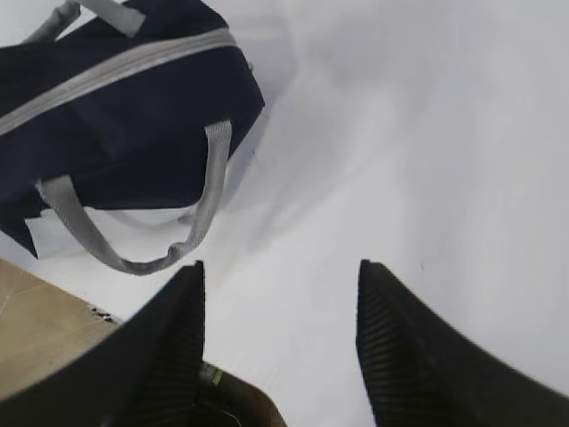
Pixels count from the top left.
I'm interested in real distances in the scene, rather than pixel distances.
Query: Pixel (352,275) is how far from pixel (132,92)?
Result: 10.7 inches
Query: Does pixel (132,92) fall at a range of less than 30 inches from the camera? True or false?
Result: true
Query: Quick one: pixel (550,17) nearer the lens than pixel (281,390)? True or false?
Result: false
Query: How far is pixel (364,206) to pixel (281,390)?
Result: 7.7 inches
